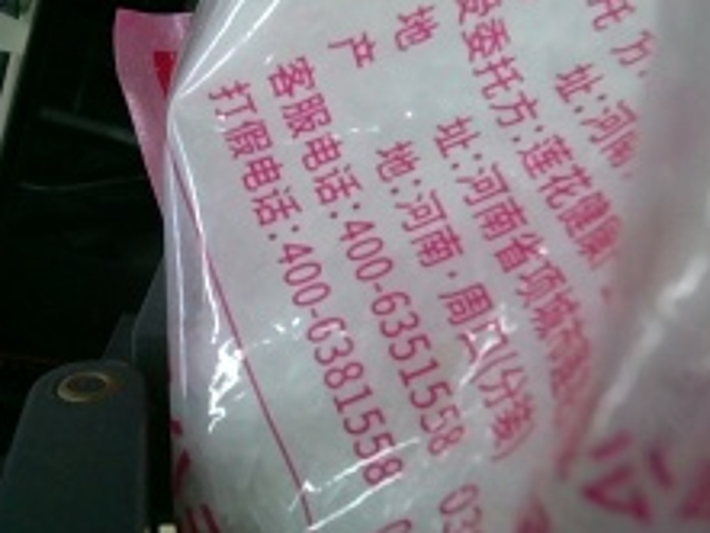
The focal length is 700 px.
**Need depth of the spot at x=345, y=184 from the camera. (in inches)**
3.3

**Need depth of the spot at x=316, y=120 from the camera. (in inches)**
3.4

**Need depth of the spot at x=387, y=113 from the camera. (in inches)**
3.3

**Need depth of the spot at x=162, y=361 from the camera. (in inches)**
3.3

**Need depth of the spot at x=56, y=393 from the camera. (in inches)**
2.9

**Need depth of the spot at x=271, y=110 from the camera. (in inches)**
3.4

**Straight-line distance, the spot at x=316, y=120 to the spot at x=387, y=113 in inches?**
0.3

